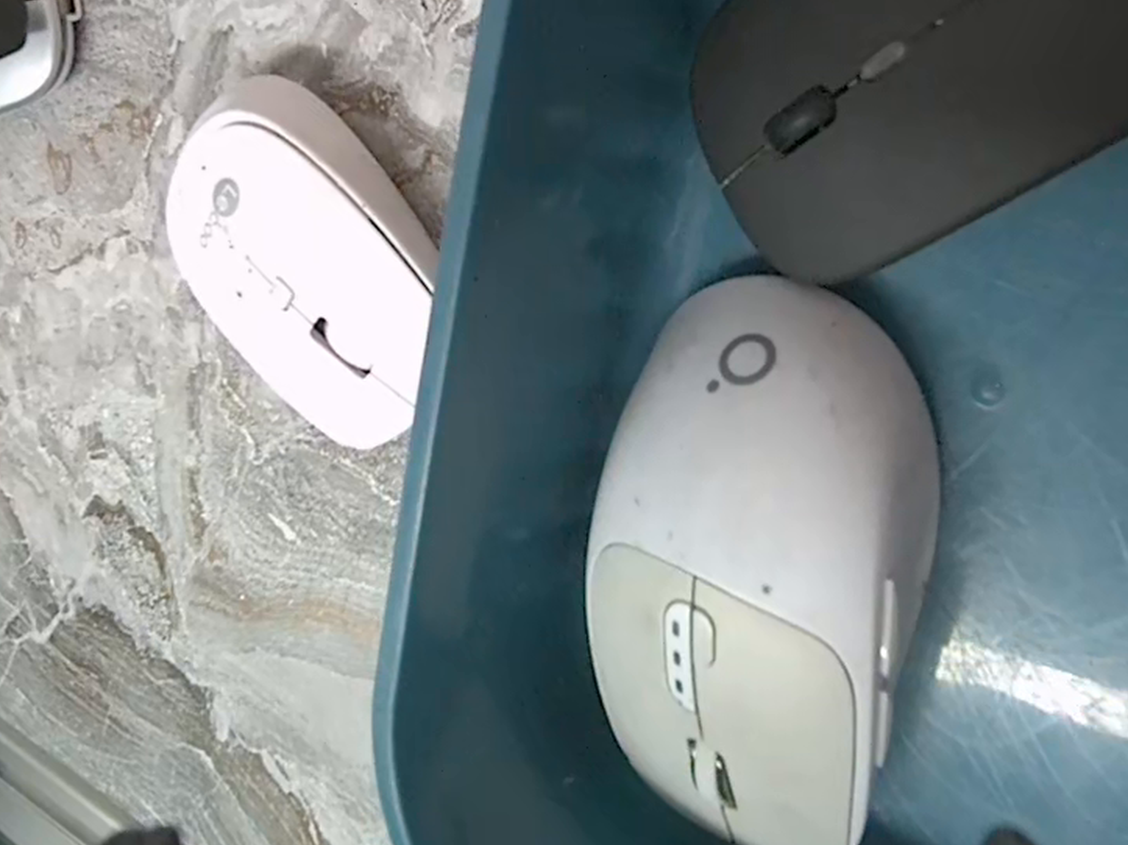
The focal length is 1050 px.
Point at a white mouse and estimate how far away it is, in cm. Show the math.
Pixel: (765, 505)
Edges: (696, 820), (820, 290)
Apparent size = √((820 - 696)² + (820 - 290)²) = 544 px
True size ≈ 10.3 cm
Distance = focal length · true size / apparent size = 1050 · 10.3 / 544 = 19.9 cm
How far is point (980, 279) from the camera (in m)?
0.197
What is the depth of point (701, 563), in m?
0.192
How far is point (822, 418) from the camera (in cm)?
18.9
